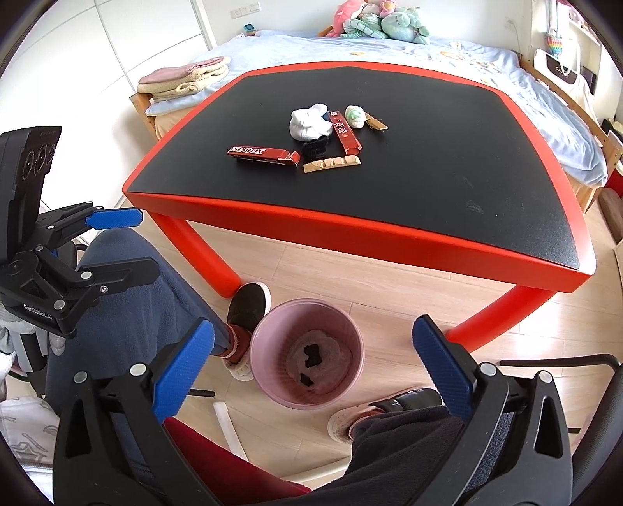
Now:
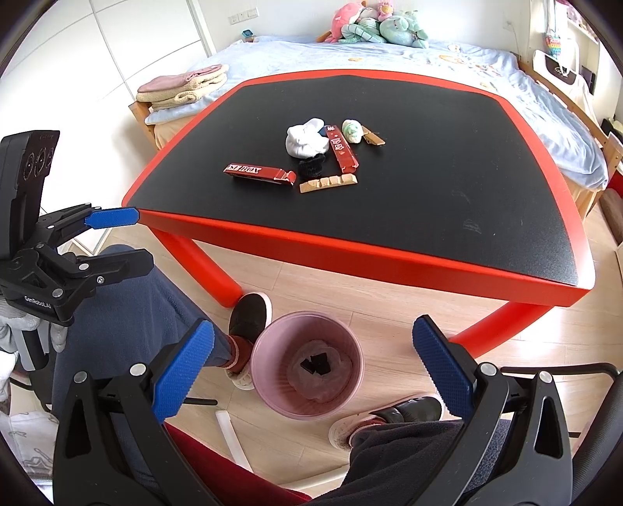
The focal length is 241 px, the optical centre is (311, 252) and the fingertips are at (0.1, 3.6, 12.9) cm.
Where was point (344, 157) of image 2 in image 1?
[348, 139]
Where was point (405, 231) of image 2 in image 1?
[410, 210]
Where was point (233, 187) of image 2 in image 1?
[236, 168]
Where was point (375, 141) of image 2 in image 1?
[378, 126]
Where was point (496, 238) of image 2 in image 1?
[498, 219]
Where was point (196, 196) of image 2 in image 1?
[198, 178]
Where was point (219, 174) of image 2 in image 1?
[222, 157]
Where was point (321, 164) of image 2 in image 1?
[325, 146]
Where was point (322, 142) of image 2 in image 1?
[326, 126]
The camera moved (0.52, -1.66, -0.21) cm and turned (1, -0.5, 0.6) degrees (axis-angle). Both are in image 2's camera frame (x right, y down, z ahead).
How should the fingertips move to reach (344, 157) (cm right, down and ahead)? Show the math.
Same point in image 1: (348, 139)
Lens distortion: too large to triangulate
Estimated depth ≈ 24.5 cm
Right of the camera ≈ 3.6 cm
Down from the camera ≈ -10.3 cm
Offset = (right, down, depth) − fingertips = (3.6, -10.3, 24.5) − (0.1, 3.6, 12.9) = (3.5, -13.9, 11.6) cm
Is that point where the fingertips would close? no
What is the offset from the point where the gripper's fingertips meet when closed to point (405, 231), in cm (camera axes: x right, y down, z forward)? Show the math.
Same point in image 1: (410, 210)
Lens distortion: too large to triangulate
Estimated depth ≈ 19.8 cm
Right of the camera ≈ 8.3 cm
Down from the camera ≈ -1.8 cm
Offset = (right, down, depth) − fingertips = (8.3, -1.8, 19.8) − (0.1, 3.6, 12.9) = (8.2, -5.4, 6.9) cm
Is that point where the fingertips would close? no
